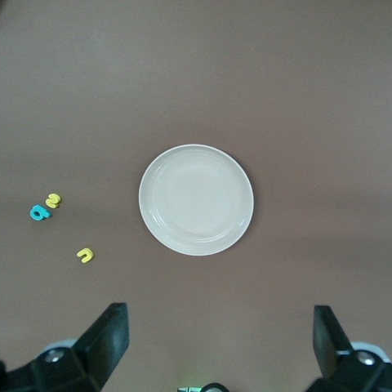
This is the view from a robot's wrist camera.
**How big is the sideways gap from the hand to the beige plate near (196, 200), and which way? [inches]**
left: 2.8 in

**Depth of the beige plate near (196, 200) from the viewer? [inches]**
22.2 in

